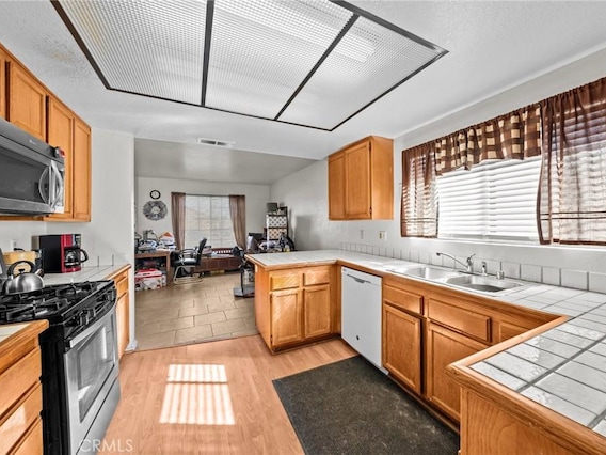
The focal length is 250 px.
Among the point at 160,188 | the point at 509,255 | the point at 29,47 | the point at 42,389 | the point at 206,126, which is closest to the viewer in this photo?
the point at 42,389

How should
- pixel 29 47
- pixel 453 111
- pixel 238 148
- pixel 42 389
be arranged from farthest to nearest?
pixel 238 148 > pixel 453 111 > pixel 29 47 > pixel 42 389

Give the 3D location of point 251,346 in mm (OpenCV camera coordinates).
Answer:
(-534, 1249, 2688)

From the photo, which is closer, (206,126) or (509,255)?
(509,255)

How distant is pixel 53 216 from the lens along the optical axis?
6.53 feet

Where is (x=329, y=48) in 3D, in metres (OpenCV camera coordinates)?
(0.15, -0.98, 1.39)

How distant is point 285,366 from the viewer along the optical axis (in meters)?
2.30

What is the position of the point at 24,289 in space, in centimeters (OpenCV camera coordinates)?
(-166, 37, 160)

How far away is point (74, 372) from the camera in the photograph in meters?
1.33

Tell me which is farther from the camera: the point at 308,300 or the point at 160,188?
the point at 160,188

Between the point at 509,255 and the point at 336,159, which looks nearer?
the point at 509,255

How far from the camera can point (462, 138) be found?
2.04 metres

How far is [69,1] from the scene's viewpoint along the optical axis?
3.73 feet

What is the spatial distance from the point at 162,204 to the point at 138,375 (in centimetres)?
517

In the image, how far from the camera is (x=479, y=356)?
2.49 ft

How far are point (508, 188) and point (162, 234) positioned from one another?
22.6ft

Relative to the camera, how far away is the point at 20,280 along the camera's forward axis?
5.31 ft

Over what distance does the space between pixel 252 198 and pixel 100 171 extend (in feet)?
16.3

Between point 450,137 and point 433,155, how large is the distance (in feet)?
0.70

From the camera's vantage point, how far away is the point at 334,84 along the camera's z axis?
5.76 feet

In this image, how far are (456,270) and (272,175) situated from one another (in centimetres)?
472

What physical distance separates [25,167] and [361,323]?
2581 mm

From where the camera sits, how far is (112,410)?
1761 millimetres
